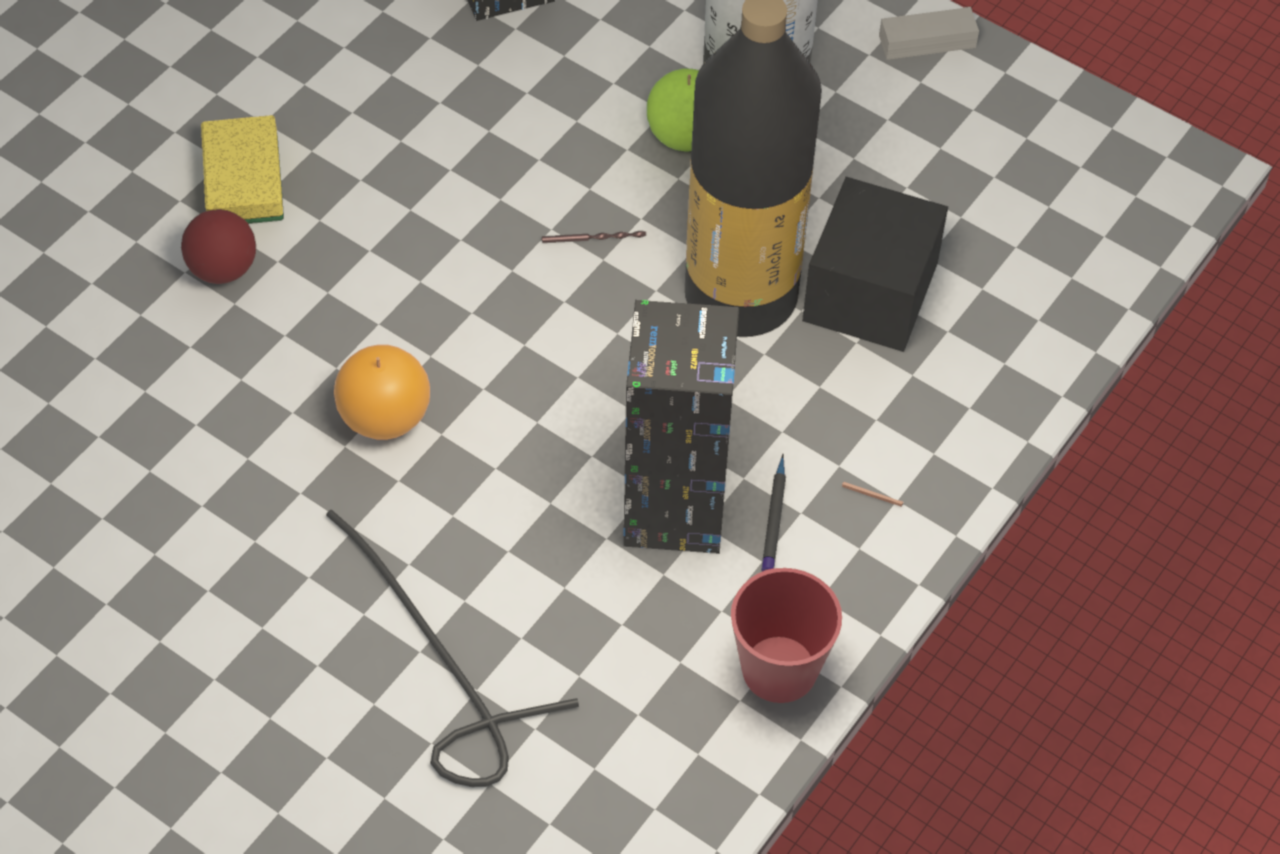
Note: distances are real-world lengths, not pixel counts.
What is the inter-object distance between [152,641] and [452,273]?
378 mm

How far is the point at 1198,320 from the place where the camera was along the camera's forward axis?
9.336 ft

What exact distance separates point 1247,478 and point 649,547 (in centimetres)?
120.0

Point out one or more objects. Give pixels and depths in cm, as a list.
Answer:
- box [678, 424]: 159.9 cm
- bottle [752, 171]: 167.6 cm

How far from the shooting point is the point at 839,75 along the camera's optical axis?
1.988 meters

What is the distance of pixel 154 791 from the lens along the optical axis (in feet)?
5.333

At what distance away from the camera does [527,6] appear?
2021 millimetres

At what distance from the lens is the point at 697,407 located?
158.0cm

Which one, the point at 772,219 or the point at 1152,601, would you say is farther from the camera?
the point at 1152,601

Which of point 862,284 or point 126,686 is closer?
point 126,686

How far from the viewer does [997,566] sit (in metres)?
2.657

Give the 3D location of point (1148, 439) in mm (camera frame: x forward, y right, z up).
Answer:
(2752, 578, -14)

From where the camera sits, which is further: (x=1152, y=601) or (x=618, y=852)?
(x=1152, y=601)

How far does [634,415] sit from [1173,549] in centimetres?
123.8

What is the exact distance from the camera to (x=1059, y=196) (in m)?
1.920

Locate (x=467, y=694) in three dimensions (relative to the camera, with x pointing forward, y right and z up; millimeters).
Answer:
(1665, -119, -184)

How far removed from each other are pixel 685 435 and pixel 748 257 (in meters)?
0.202

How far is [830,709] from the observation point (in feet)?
5.468
